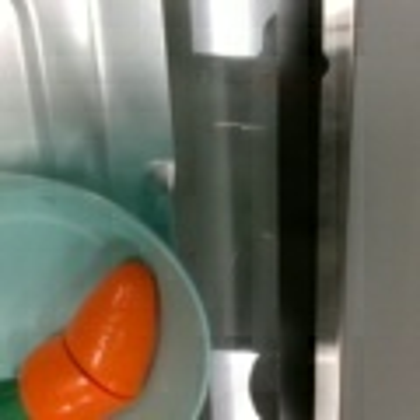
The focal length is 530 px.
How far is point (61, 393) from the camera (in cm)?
19.2
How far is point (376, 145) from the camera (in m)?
0.24
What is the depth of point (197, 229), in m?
0.23
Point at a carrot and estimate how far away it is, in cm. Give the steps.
Position in the image: (99, 344)
Endpoints: (69, 326), (138, 391)
Apparent size = √((138 - 69)² + (391 - 326)²) = 95 px
True size ≈ 3.5 cm
Depth = focal length × true size / apparent size = 530 × 3.5 / 95 = 19.5 cm
